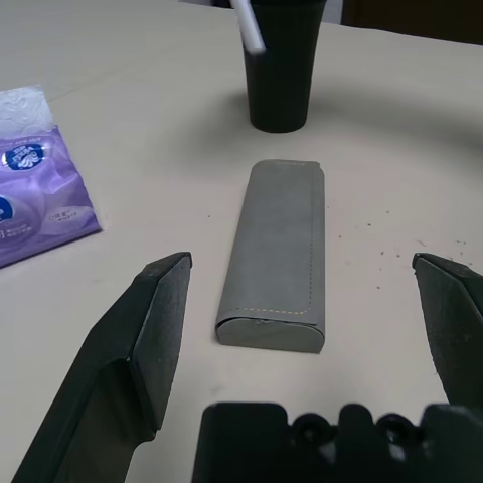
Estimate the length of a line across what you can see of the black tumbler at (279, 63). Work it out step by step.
Actual size: about 6.3 cm
Opposite edges: (244, 58), (312, 68)
Size in the image = sqrt((312 - 244)^2 + (68 - 58)^2) = 69 px
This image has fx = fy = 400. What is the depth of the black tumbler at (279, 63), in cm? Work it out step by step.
Depth = focal length * actual size / size in the image = 400 * 6.3 / 69 = 36.5 cm
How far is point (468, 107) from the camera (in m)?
0.445
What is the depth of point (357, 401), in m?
0.197
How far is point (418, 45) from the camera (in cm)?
61.2
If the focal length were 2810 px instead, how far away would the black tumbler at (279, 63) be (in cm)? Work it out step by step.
Depth = focal length * actual size / size in the image = 2810 * 6.3 / 69 = 256.6 cm
